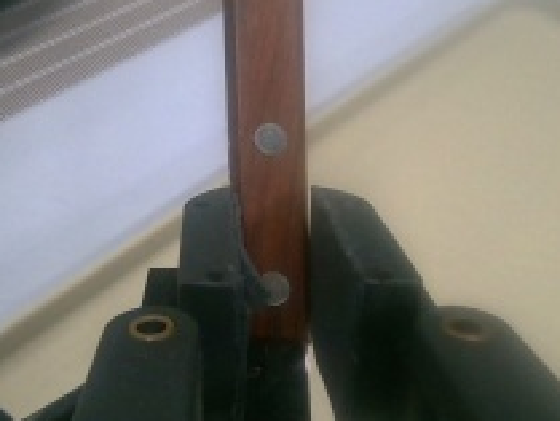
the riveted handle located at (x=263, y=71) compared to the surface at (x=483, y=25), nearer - the riveted handle located at (x=263, y=71)
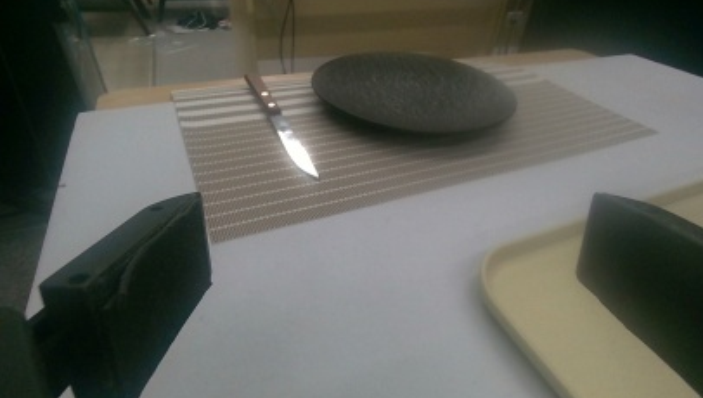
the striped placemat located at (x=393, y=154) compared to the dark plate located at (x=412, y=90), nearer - the striped placemat
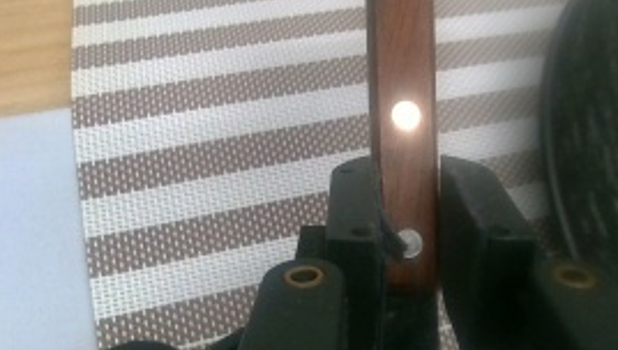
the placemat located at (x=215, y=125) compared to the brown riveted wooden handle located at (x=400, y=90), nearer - the brown riveted wooden handle
